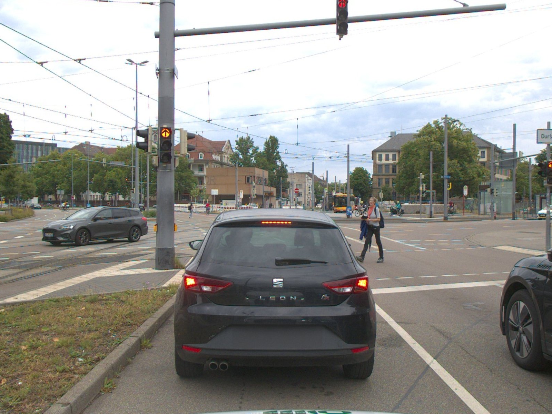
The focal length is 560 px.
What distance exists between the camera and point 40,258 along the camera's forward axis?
16334 mm

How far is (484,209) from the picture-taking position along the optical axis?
7318cm

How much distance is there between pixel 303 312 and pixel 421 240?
22.5 metres

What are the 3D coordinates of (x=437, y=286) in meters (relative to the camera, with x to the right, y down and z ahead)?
(3.15, 1.48, 10.86)

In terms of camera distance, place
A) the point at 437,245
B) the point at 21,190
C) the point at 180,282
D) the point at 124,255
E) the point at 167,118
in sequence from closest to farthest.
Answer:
1. the point at 180,282
2. the point at 167,118
3. the point at 124,255
4. the point at 437,245
5. the point at 21,190

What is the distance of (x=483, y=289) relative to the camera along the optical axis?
1042cm

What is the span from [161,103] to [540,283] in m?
9.86

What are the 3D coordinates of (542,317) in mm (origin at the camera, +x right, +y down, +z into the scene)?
(2484, 980, 5187)

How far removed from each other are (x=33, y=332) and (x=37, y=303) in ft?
7.20

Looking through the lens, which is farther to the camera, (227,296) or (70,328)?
(70,328)

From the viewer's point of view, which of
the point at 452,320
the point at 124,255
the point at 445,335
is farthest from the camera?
the point at 124,255

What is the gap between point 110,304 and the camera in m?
7.88

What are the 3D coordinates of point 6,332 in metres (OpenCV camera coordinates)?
(-2.98, 1.32, 6.17)

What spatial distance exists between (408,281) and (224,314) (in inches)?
320

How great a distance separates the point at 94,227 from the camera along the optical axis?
22311mm

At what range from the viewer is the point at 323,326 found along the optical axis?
13.9 feet

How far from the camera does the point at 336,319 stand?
14.1 ft

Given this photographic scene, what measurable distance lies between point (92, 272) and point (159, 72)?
4664 mm

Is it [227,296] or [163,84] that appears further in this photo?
[163,84]

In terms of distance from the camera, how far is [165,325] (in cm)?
675

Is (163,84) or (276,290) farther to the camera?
(163,84)

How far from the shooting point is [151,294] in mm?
8742

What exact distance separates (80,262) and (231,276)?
39.4ft
